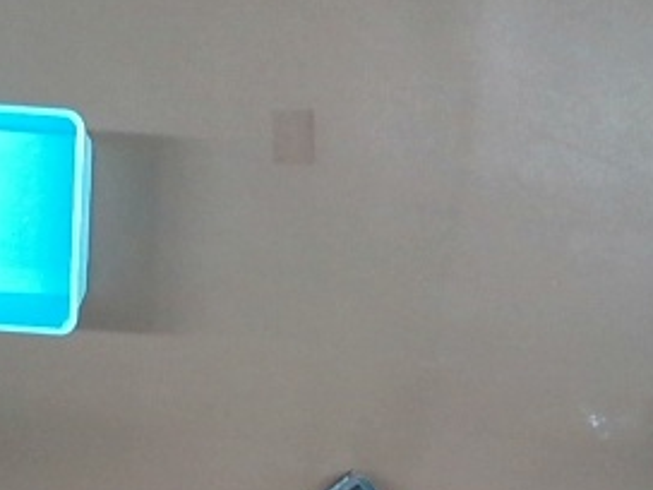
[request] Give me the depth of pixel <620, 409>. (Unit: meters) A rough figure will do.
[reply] 0.56 m
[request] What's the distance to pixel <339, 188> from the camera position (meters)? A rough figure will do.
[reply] 0.53 m
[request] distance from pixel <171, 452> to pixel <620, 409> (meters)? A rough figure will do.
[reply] 0.27 m
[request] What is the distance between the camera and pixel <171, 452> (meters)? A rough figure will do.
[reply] 0.53 m
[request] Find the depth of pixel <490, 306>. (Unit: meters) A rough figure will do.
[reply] 0.55 m
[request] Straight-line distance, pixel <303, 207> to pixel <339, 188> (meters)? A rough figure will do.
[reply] 0.02 m
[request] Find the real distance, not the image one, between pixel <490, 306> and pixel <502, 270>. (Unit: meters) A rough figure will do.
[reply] 0.02 m
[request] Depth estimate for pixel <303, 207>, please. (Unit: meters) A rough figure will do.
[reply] 0.53 m
